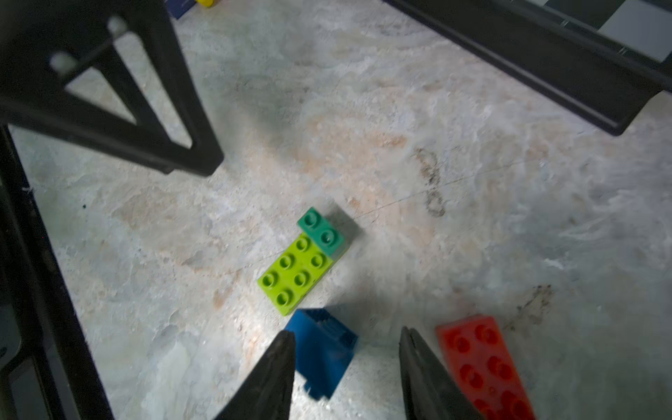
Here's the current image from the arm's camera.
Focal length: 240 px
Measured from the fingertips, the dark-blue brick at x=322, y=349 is 2.5 centimeters away.
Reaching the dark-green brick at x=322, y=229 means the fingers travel 1.3 centimeters left, 0.9 centimeters up and 6.6 centimeters forward.
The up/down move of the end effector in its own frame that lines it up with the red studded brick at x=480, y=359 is 4.0 centimeters down.
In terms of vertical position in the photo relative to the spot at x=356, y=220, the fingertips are further down.
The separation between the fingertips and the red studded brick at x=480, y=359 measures 8.8 centimeters.
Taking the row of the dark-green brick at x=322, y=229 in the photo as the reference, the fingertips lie below it.
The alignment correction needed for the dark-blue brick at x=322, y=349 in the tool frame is 1.0 centimeters left and 2.1 centimeters down.
